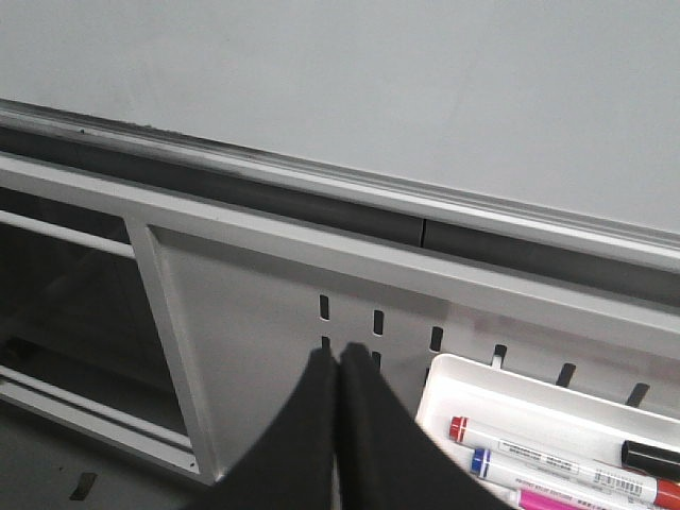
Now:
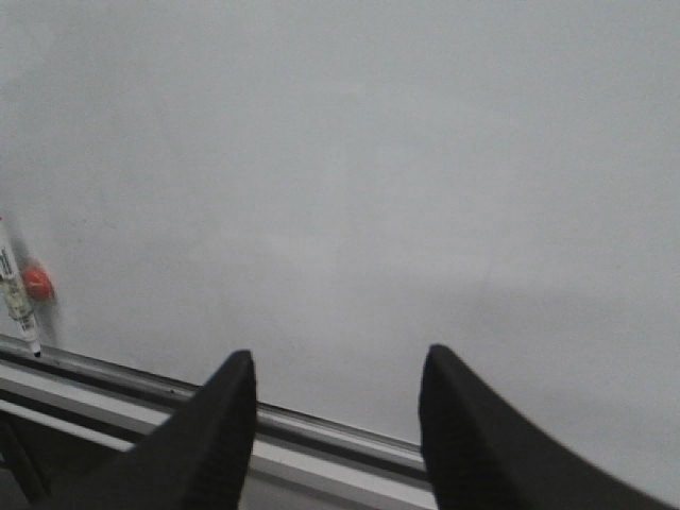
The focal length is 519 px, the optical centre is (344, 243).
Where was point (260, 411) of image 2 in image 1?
[187, 148]
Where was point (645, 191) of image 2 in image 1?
out of view
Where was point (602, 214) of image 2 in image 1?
out of view
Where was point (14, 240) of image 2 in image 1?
out of view
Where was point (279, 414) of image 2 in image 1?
[214, 151]
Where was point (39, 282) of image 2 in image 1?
out of view
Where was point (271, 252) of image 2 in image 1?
out of view
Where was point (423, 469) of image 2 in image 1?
[386, 208]
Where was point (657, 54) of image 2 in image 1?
out of view
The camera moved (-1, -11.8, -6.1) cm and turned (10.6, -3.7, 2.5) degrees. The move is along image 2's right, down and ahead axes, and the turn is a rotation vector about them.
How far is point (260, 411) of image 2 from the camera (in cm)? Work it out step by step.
Match in image 1: (187, 148)
Lens distortion: small
With the camera's turn undone = (187, 148) rotated by (-10.6, 3.7, -2.5) degrees = (223, 252)
Shift in y = 252 - 411 = -159 px
Pixels from centre = 252 - 243 = 9 px
Depth = (focal length * move down - pixels from centre * move ahead) / shift = (519 * (-11.8) - 9 * (-6.1)) / (-159) = (-6124.2 - (-54.9)) / (-159) = -6069.3 / (-159) = 38.2 cm
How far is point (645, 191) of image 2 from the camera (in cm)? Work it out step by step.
Match in image 1: out of view, so can't triangulate
Estimated depth ~ 22.1 cm
